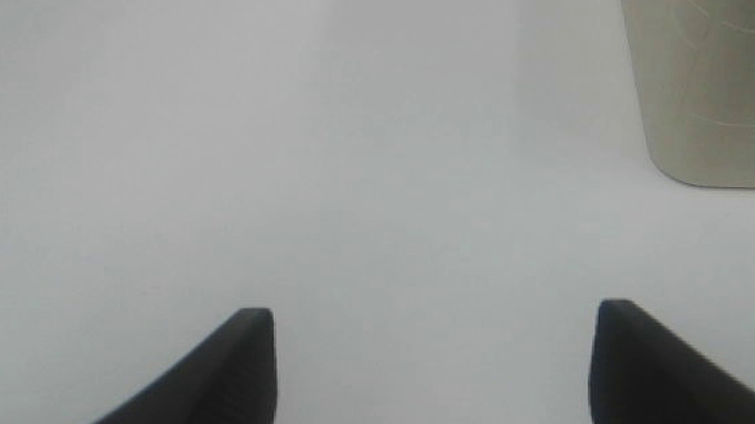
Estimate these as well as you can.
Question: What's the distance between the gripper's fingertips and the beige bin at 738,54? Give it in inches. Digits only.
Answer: 10.8

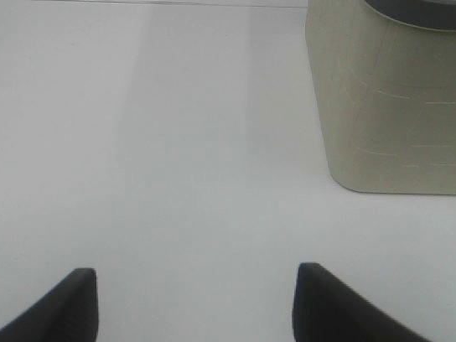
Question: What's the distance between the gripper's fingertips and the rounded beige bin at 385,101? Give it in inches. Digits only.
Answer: 10.7

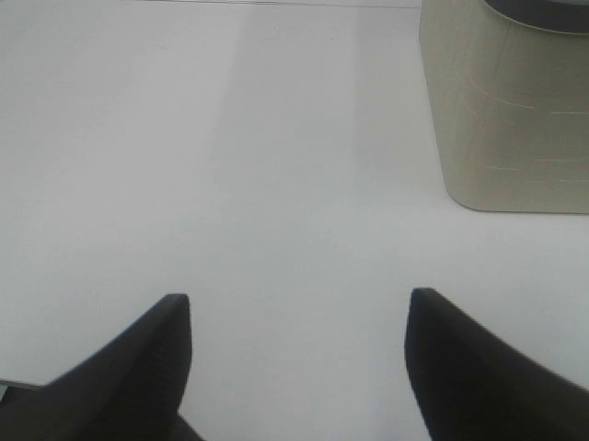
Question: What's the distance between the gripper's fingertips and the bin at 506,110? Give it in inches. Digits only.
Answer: 10.7

